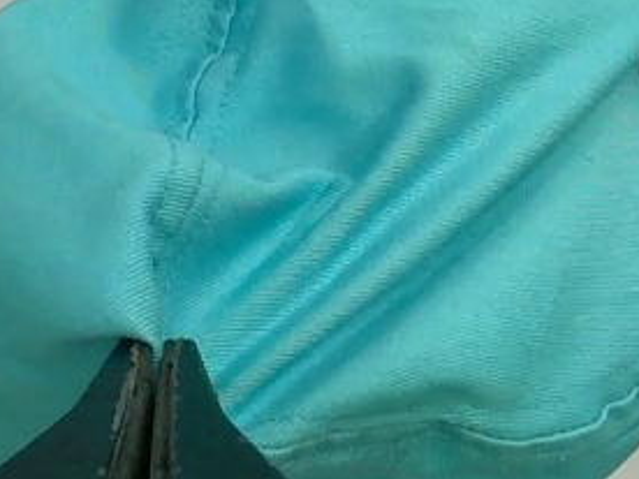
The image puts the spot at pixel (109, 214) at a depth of 5.6 inches.
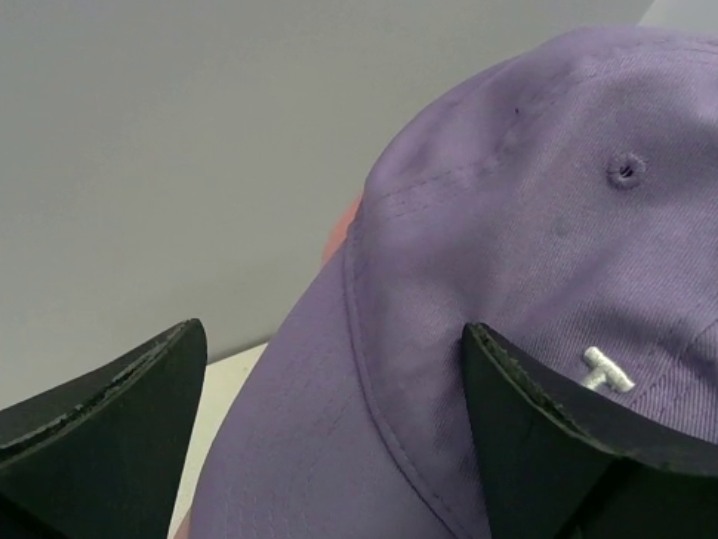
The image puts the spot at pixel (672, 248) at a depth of 4.9 inches.
